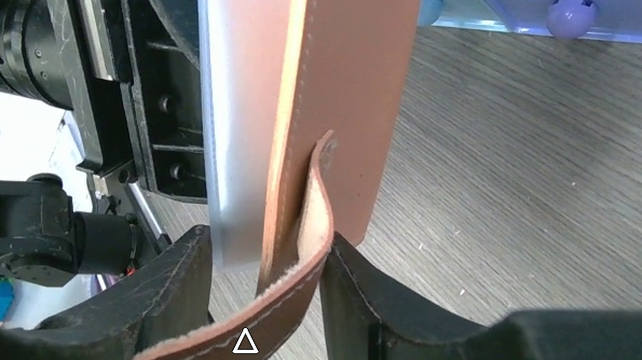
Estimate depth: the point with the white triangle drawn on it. Relative to the camera, the point with the white triangle drawn on it sits at a depth of 8.0 cm.
